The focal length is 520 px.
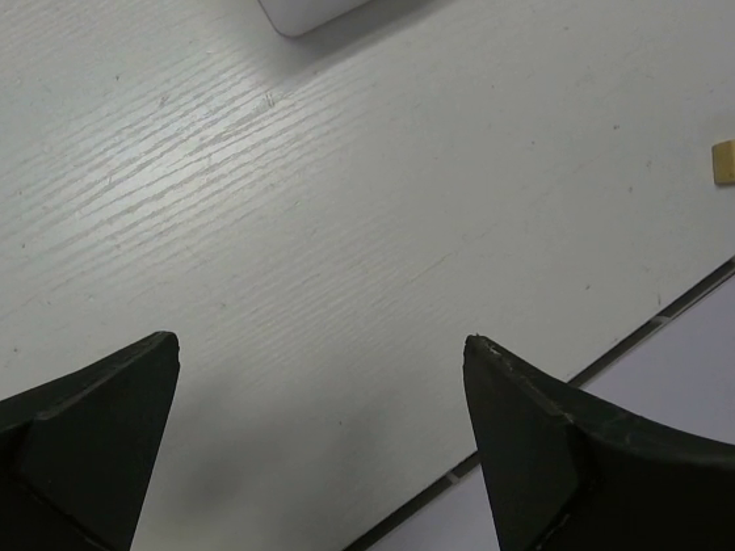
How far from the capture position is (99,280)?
0.725 feet

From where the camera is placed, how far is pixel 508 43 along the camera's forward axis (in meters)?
0.27

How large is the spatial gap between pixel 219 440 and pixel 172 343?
10.7 cm

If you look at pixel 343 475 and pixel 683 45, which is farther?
pixel 683 45

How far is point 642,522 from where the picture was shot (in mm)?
63

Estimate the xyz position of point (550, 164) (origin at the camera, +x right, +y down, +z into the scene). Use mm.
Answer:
(96, -59, 279)

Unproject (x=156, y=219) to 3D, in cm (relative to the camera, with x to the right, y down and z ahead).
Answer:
(-9.5, -2.5, 22.7)

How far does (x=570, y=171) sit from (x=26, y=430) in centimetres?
27.4

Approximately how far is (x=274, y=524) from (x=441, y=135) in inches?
8.15

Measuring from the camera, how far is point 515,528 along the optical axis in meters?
0.10

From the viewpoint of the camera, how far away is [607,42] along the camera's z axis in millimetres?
289

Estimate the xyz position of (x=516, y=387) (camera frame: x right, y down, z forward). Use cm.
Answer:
(3.0, 2.3, 10.4)

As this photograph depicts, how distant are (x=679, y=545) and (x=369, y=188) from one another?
210 mm

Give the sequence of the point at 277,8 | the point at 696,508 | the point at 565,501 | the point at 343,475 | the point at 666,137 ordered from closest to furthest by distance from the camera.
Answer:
the point at 696,508 < the point at 565,501 < the point at 277,8 < the point at 343,475 < the point at 666,137

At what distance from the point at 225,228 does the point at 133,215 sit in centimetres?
4.1

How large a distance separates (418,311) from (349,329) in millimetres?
36

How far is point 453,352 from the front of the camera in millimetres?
264

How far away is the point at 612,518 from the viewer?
0.07 m

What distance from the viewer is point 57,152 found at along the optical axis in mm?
217

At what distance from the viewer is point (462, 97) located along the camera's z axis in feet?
0.87

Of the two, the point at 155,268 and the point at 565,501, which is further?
the point at 155,268

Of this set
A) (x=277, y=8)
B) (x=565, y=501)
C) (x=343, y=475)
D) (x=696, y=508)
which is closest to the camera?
(x=696, y=508)

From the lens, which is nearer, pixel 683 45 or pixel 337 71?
pixel 337 71
